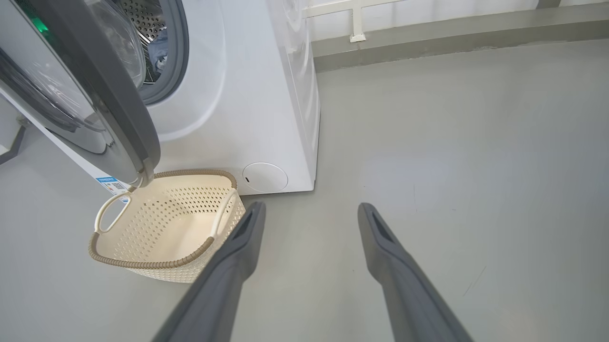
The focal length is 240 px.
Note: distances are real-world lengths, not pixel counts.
the spot at (407, 50) ↔ the spot at (340, 270) distance: 96 centimeters
range offset the spot at (407, 50) behind the spot at (340, 270): 55 centimeters
the spot at (460, 277) z-depth: 38 centimeters
depth at the spot at (456, 61): 92 centimeters
depth of the spot at (530, 256): 38 centimeters
the spot at (430, 16)/the spot at (327, 209) farther from lens: the spot at (430, 16)
spatial distance the spot at (460, 277) to the spot at (327, 209): 27 centimeters
